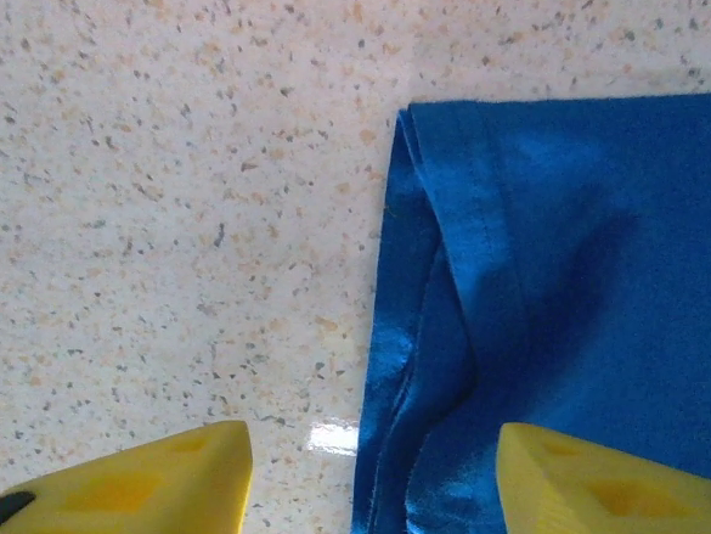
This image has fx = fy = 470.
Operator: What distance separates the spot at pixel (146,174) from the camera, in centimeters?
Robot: Somewhere near 15.6 centimeters.
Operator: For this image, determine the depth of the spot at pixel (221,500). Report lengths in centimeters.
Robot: About 7.9 centimeters from the camera.
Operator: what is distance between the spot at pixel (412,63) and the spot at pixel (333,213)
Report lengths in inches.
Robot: The distance is about 2.0 inches.
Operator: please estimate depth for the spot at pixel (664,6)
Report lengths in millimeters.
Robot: 130 millimeters.
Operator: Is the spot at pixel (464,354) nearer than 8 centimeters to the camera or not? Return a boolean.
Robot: false
